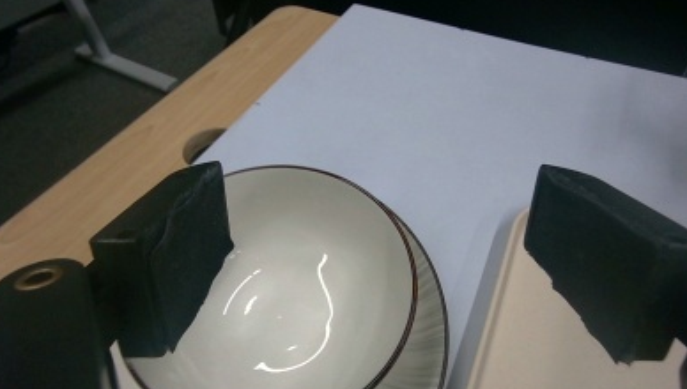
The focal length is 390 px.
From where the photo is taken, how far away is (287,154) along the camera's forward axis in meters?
0.29

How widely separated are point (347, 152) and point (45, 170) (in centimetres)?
134.3

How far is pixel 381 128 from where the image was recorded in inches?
12.36

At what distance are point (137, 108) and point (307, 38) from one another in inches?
48.12

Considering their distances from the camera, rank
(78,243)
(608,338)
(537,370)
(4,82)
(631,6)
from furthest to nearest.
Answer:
(4,82)
(631,6)
(78,243)
(537,370)
(608,338)

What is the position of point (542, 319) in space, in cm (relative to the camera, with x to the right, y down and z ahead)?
(11.1, 7.0, 21.0)

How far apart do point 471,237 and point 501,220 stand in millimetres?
27

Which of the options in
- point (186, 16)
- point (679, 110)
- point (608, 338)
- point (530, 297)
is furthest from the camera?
point (186, 16)

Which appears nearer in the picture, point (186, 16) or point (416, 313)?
point (416, 313)

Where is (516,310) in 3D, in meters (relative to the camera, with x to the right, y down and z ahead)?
(0.098, 0.066, 0.214)

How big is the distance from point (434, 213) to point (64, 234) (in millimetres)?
263

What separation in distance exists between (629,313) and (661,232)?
16mm

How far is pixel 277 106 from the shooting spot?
0.33m

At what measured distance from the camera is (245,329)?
208 mm

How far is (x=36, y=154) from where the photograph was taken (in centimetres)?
128.1

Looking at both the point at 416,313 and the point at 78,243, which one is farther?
the point at 78,243

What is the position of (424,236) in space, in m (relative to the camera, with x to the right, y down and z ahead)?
(0.052, 0.027, 0.248)

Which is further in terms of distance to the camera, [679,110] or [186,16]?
[186,16]

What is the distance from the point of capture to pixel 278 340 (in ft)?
0.67

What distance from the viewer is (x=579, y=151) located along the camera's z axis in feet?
0.97

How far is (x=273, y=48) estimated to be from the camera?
421 mm

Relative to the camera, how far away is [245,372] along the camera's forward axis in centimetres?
19.4

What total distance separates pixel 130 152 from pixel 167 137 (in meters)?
0.03
